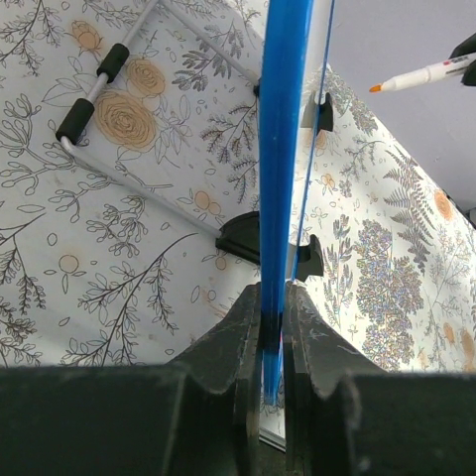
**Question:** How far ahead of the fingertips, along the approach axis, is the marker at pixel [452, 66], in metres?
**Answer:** Still 0.158 metres.

